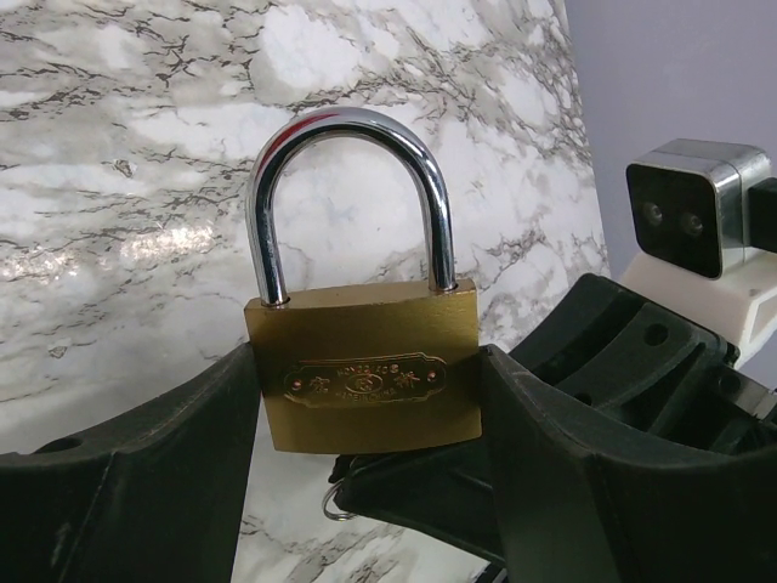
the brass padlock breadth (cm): 5.5
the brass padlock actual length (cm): 9.8
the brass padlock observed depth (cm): 13.7
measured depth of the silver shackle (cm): 11.9
